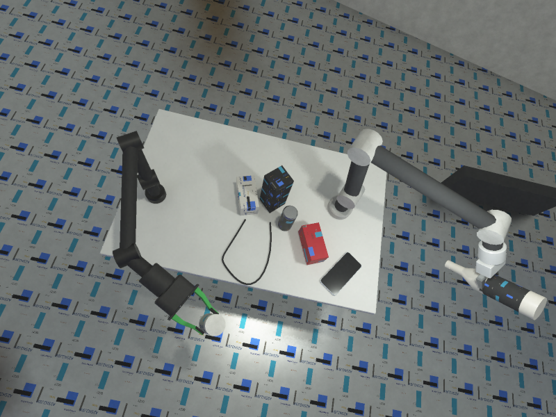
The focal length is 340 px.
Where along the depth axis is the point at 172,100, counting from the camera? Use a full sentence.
Seen from the camera, the point at 172,100 lies at a depth of 2.24 meters.

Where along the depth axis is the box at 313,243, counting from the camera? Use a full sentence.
Seen from the camera, the box at 313,243 lies at a depth of 1.17 meters.

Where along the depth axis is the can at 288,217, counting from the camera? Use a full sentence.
Seen from the camera, the can at 288,217 lies at a depth of 1.13 meters.

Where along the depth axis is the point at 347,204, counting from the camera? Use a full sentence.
Seen from the camera, the point at 347,204 lies at a depth of 1.18 meters.

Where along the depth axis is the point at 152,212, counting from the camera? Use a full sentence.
Seen from the camera, the point at 152,212 lies at a depth of 1.22 meters.

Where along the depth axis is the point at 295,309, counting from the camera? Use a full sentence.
Seen from the camera, the point at 295,309 lies at a depth of 1.85 meters.

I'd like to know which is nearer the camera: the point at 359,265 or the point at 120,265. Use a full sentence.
Between the point at 359,265 and the point at 120,265, the one closer to the camera is the point at 120,265.

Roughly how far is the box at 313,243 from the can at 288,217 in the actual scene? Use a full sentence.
Going straight from the box at 313,243 to the can at 288,217 covers 0.13 meters.

